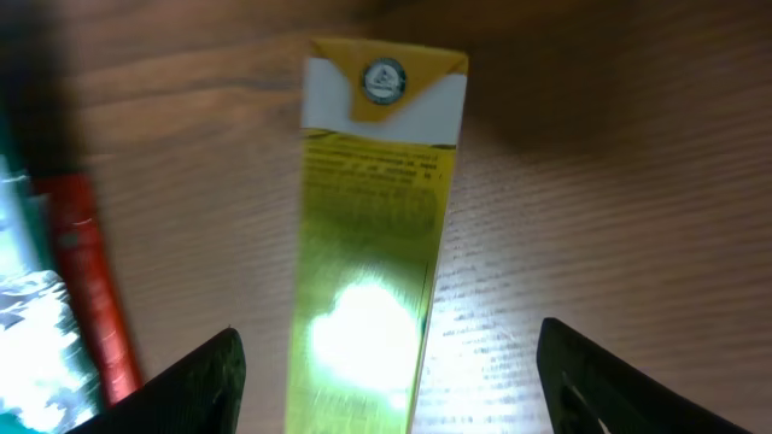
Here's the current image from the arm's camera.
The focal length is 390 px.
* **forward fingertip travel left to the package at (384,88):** 2.6 centimeters
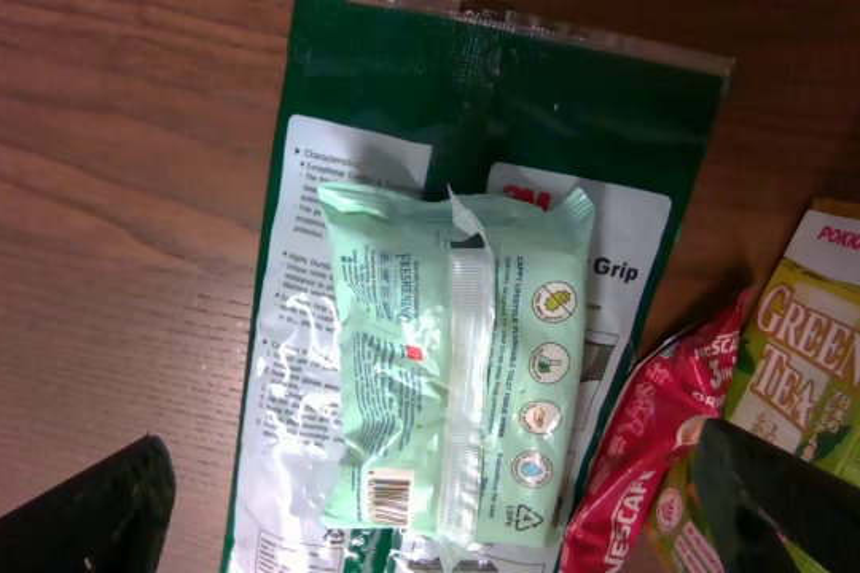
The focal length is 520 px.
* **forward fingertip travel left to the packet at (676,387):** 7.1 centimeters
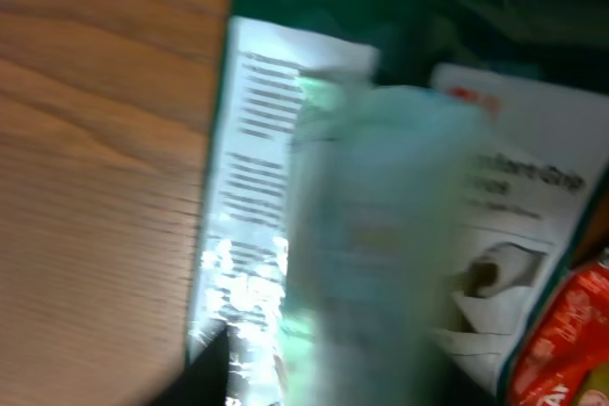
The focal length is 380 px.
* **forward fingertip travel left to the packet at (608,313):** 2.8 centimeters
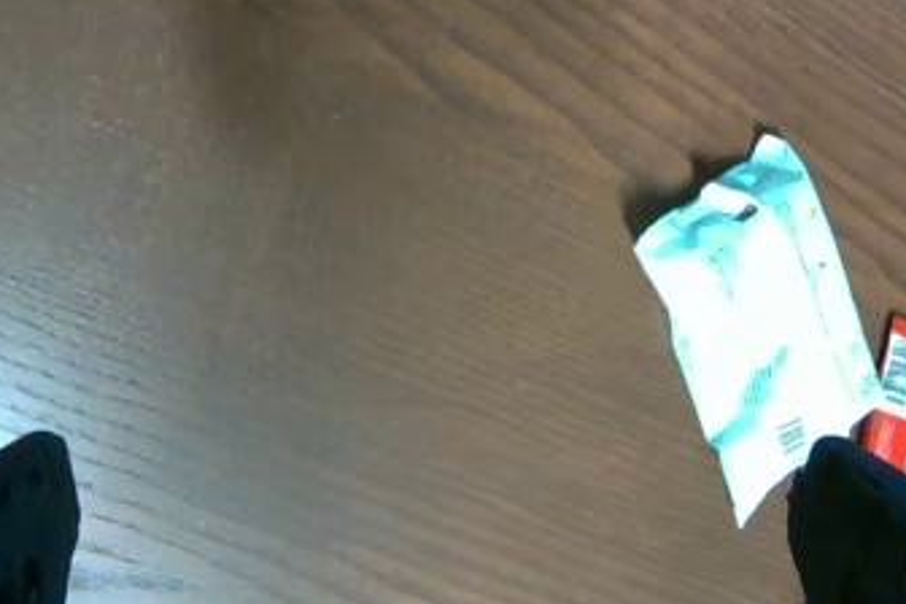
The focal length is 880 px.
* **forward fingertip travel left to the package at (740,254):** 20.2 centimeters
